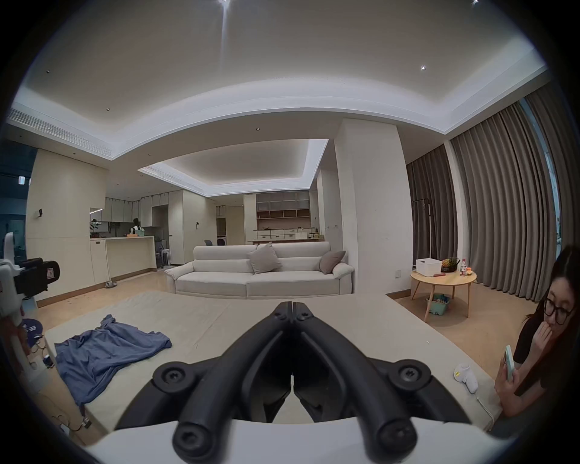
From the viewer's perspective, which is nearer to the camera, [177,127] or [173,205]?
[177,127]

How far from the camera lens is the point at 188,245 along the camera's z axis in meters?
4.829

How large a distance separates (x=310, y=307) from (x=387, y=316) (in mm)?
459

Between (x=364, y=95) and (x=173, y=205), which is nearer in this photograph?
(x=364, y=95)

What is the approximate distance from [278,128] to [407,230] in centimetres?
216.4

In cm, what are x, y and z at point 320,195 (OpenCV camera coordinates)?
(76.8, -92.0, 416.5)

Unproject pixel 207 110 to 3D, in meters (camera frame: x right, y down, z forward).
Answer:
(-1.073, -1.604, 1.719)

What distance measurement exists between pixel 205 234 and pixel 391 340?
659.0cm

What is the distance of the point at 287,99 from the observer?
67.12 inches

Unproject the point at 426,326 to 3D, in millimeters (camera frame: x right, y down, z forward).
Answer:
(634, 437, 553)

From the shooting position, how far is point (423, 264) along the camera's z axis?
143.8 cm

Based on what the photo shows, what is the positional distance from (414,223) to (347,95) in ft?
10.019

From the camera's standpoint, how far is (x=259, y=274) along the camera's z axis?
235.3 centimetres

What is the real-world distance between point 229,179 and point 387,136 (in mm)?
4562

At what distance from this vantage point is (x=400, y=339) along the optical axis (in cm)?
53.2

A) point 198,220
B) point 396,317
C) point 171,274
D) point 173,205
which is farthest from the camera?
point 198,220

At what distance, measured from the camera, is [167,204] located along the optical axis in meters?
4.575

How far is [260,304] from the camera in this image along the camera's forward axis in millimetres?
1086

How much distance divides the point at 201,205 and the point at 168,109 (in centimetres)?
445.7

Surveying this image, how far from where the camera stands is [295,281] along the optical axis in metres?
2.008

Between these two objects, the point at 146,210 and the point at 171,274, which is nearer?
the point at 171,274

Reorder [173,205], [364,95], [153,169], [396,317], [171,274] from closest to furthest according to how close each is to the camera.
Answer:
[396,317] < [364,95] < [171,274] < [153,169] < [173,205]

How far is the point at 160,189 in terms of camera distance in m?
4.178
